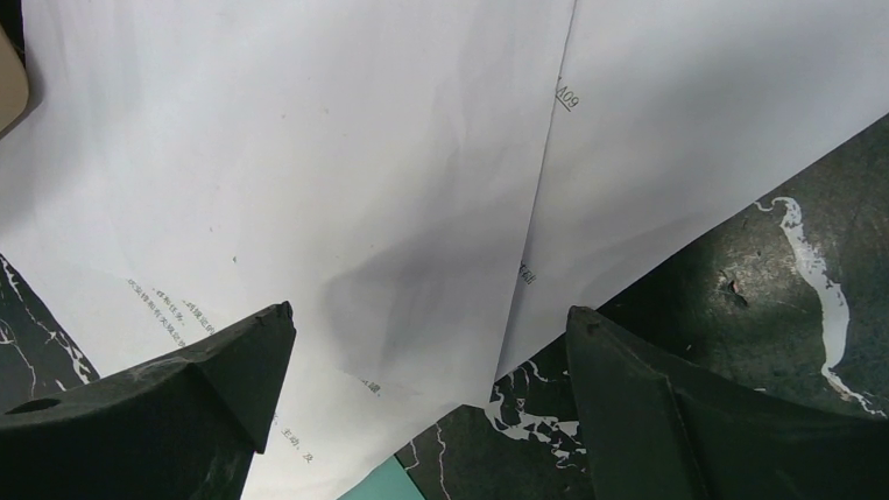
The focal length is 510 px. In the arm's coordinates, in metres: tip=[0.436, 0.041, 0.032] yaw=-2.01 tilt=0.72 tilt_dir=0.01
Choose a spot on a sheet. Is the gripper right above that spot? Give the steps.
Sheet: pixel (274, 147)
Going straight down, the gripper lands at: (445, 299)
Gap right in the image ≈ -0.060 m
Gap up in the image ≈ 0.048 m
Image right, in the arm's axes = (cos(yaw), sin(yaw)) = (cos(-2.01), sin(-2.01)) = (-0.425, -0.905)
Image up, in the arm's axes = (-sin(yaw), cos(yaw)) = (0.905, -0.425)
Move = gap right · image right + gap up · image up = -0.060 · (-0.425, -0.905) + 0.048 · (0.905, -0.425) = (0.069, 0.034) m
Target = tip + move = (0.436, 0.041) + (0.069, 0.034) = (0.505, 0.075) m
Distance to move = √(0.069² + 0.034²) = 0.077 m
Lined up (within 0.02 m)? 0.077 ≥ 0.02, so no
